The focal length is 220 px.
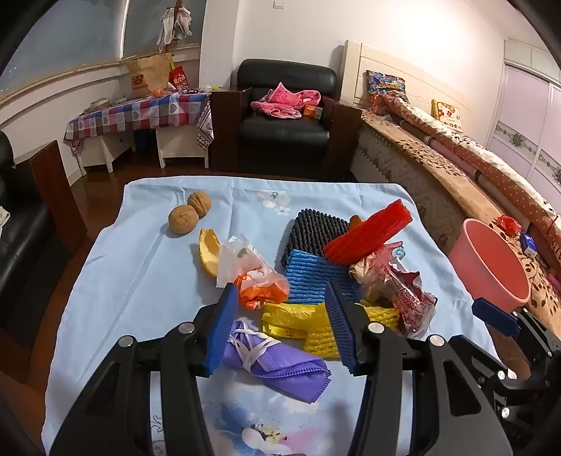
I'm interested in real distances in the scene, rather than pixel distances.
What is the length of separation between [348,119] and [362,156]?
245 mm

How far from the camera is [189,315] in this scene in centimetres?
17.8

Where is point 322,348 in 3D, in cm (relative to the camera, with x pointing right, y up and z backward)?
(3.4, -9.6, -15.7)

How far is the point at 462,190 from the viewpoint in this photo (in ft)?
1.675

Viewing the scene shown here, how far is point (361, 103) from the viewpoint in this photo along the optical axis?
1.523m

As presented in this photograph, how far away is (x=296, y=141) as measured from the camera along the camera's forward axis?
119.3 centimetres

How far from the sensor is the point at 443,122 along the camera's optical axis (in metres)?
1.429

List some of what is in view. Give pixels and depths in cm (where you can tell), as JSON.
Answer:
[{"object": "light-blue cloth", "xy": [140, 281], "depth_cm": 19.3}, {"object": "black armchair", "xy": [284, 115], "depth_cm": 122.0}, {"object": "checked-cloth side table", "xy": [140, 115], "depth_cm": 102.1}, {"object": "black sofa", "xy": [21, 228]}, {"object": "bed", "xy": [455, 168], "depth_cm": 65.3}]

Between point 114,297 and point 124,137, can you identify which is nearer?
point 114,297

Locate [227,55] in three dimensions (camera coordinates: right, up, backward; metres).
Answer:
(-0.441, 1.429, -1.278)

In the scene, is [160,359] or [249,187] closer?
[160,359]

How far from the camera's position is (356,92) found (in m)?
1.468

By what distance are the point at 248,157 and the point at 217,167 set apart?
0.223m

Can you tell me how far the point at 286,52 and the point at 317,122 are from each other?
0.790 meters

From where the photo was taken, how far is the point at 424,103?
146.1 cm

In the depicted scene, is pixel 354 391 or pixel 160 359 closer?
pixel 160 359

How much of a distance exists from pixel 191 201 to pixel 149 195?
0.088 m

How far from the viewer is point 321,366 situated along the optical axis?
141 mm
